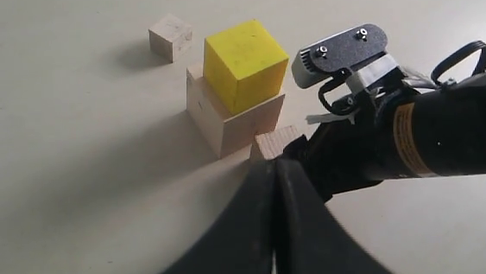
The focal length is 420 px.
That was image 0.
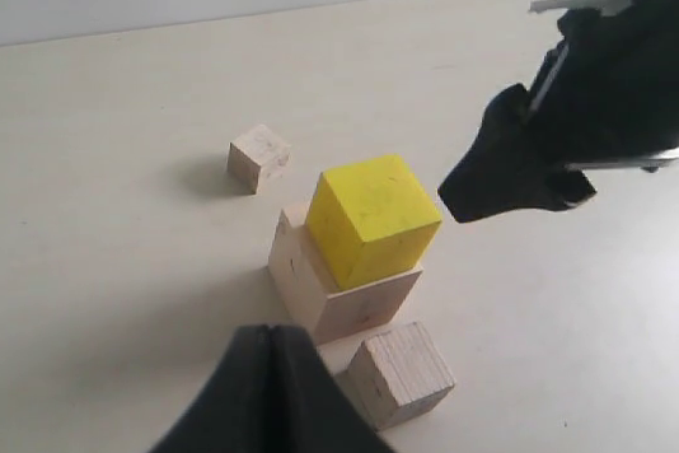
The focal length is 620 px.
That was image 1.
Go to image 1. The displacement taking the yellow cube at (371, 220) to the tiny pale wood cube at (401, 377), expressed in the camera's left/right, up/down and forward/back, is 2.3 cm right, 10.4 cm down and 2.3 cm forward.
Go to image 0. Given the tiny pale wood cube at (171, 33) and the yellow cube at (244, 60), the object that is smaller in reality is the tiny pale wood cube.
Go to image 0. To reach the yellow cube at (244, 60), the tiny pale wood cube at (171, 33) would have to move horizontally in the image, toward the right.
